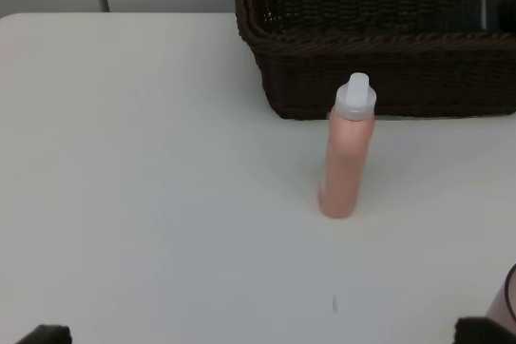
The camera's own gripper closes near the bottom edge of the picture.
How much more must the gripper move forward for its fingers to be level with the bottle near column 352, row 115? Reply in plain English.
The bottle near column 352, row 115: 28.1 centimetres.
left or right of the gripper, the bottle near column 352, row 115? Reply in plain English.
Going by the photo, right.
